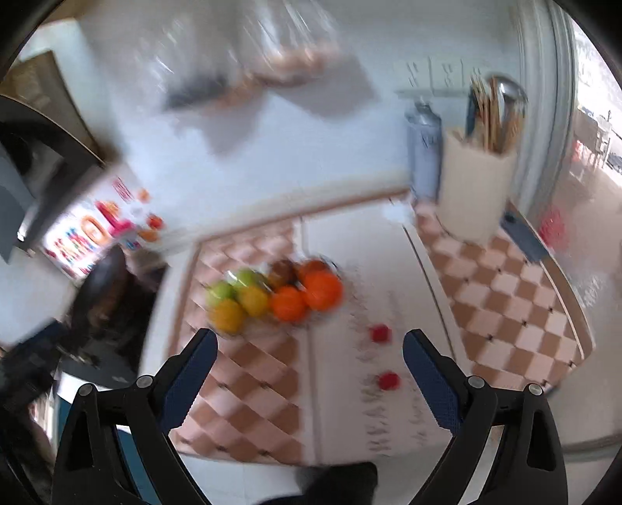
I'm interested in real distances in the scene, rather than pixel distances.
| straight-line distance pixel (x=483, y=269) to pixel (x=374, y=98) | 404 mm |
| greater camera distance (pixel (x=169, y=276), pixel (x=374, y=98)) | pixel (x=169, y=276) |
| pixel (x=502, y=188)-to-pixel (x=483, y=269) depth gap | 73 mm |
